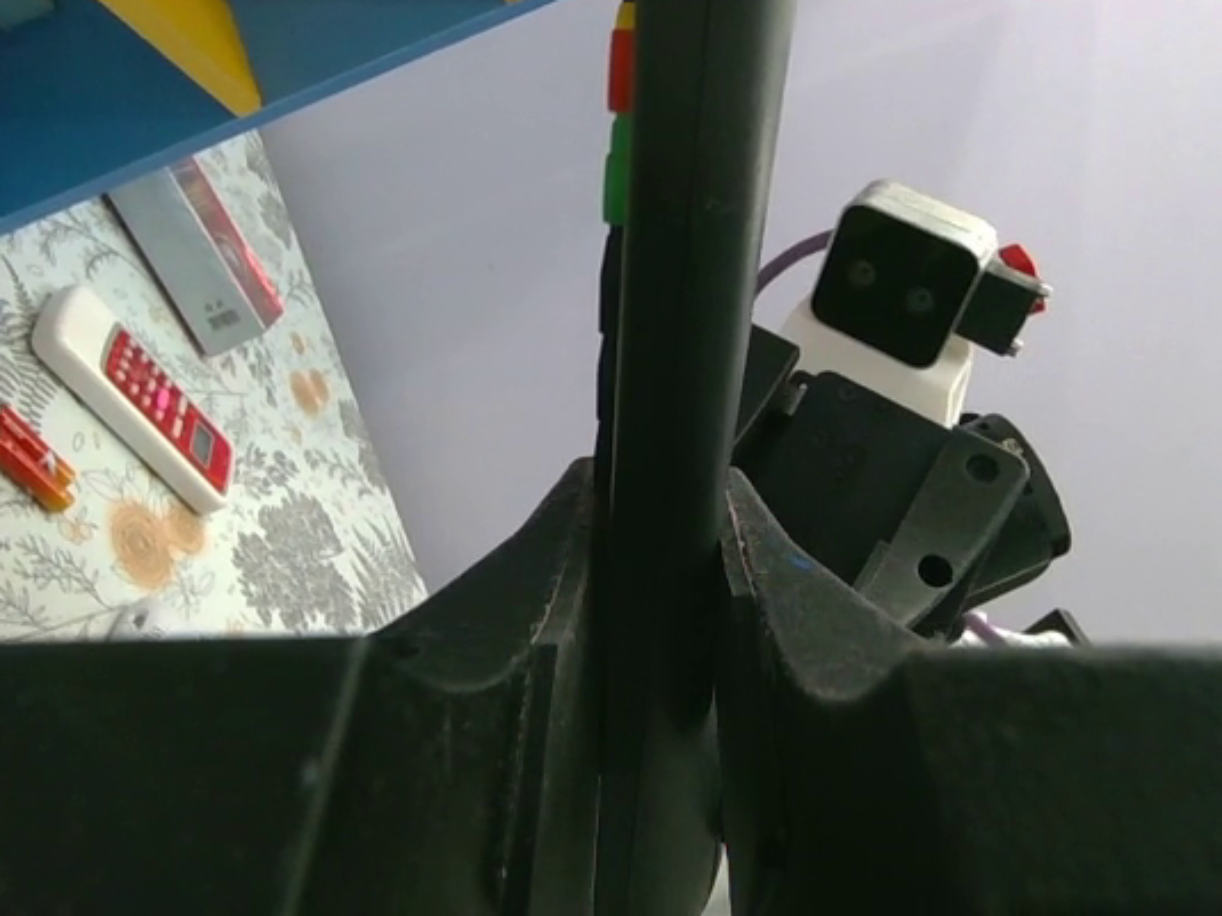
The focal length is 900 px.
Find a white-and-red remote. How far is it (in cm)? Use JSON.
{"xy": [81, 339], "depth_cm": 42.0}
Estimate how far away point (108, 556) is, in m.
0.401
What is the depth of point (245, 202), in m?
0.742
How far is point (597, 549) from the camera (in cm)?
10.5
